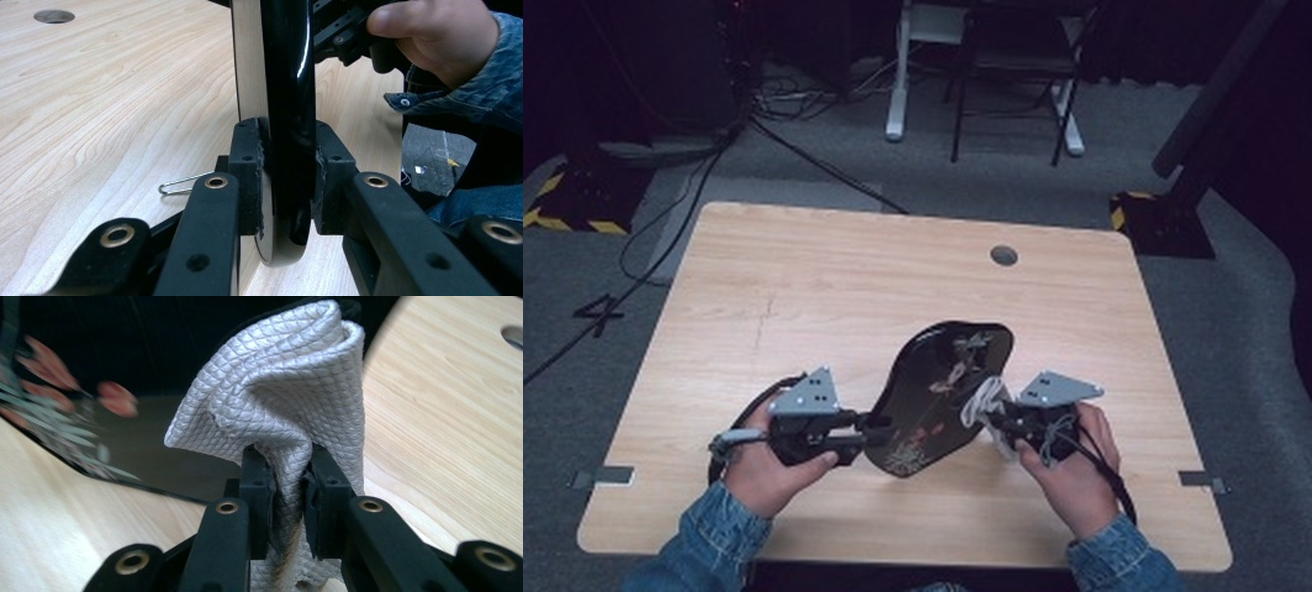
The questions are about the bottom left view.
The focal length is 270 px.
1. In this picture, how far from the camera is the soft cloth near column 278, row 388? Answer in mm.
79
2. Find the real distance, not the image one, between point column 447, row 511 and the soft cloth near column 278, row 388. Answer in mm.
172
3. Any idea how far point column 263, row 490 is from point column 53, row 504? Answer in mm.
162
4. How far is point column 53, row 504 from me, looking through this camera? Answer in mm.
166
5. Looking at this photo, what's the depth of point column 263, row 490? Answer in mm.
73
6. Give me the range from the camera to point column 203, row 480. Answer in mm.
149
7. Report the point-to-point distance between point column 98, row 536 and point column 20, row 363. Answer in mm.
102
